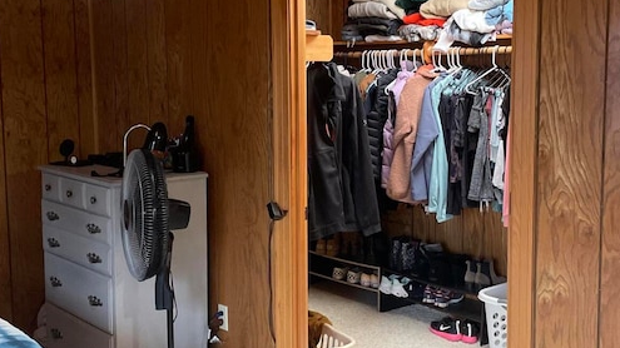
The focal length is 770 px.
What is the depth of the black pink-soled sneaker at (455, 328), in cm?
412.9
